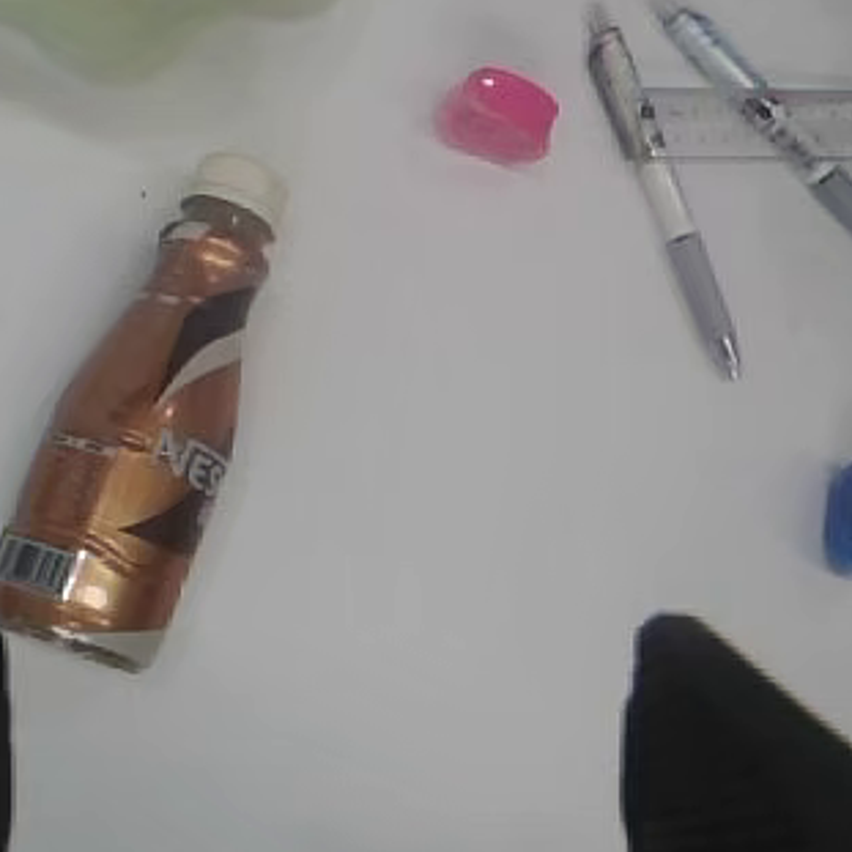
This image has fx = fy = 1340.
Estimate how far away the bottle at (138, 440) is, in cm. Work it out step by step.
Actual span ≈ 16.3 cm
Endpoints: (60, 642), (247, 160)
Span in the image = √((247 - 60)² + (642 - 160)²) = 517 px
Depth = focal length × actual span / span in the image = 1340 × 16.3 / 517 = 42.2 cm
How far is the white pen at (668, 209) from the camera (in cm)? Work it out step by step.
Actual span ≈ 15.1 cm
Endpoints: (589, 11), (736, 380)
Span in the image = √((736 - 589)² + (380 - 11)²) = 397 px
Depth = focal length × actual span / span in the image = 1340 × 15.1 / 397 = 51.0 cm
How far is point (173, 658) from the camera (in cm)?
44.7
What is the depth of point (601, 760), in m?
0.465
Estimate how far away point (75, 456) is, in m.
0.402
